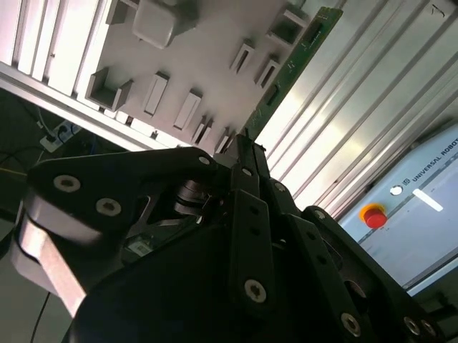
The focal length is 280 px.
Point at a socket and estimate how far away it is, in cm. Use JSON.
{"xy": [51, 146], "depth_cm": 133.2}
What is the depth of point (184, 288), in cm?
6.6
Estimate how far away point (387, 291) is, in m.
0.092
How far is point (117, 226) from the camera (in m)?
0.070
